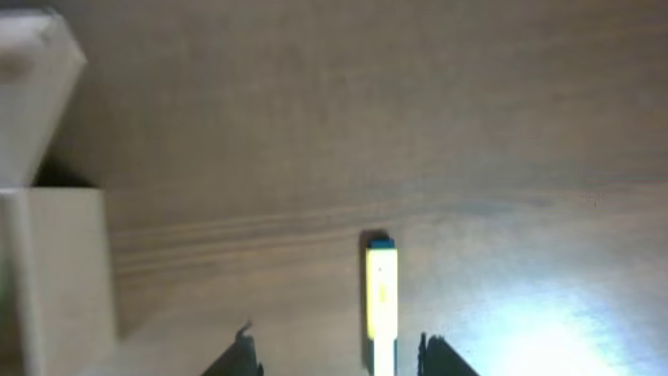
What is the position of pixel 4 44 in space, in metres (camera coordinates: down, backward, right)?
(-0.112, -0.348, -0.257)

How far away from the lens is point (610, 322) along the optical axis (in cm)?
38.3

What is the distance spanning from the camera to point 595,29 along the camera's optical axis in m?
0.382

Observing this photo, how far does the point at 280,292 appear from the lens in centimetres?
37.4

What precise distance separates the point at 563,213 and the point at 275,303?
26.2cm

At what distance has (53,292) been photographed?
0.946 feet

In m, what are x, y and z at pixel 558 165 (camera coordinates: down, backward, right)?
(-0.020, -0.381, 0.196)

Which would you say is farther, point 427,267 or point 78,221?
point 427,267

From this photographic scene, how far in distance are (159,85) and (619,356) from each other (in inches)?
18.28

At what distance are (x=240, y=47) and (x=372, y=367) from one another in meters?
0.290

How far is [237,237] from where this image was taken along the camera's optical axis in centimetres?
37.3

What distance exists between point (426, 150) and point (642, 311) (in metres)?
0.242

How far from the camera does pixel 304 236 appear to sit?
37.5 cm

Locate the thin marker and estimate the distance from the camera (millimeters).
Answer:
(381,311), 362 millimeters

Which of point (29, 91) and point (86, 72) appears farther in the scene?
point (86, 72)

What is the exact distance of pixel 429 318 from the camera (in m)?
0.378

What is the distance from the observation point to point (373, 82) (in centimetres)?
37.6
